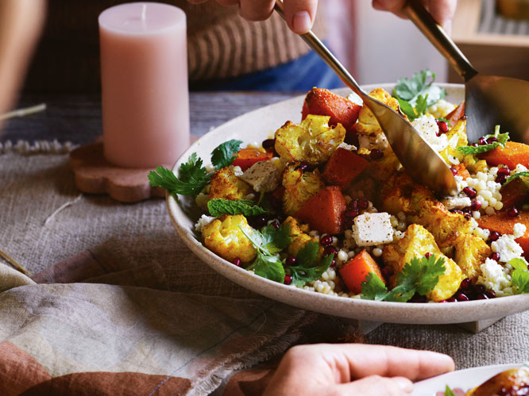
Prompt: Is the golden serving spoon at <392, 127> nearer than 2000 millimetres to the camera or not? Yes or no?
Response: Yes.

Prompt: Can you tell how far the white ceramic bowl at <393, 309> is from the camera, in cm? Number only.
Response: 79.3

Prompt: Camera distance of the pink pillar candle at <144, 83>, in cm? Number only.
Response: 106.6

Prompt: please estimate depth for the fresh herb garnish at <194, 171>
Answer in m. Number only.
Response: 0.944

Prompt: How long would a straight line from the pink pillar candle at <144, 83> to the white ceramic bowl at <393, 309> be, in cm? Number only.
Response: 38.8

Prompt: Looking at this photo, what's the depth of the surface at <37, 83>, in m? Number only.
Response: 1.327

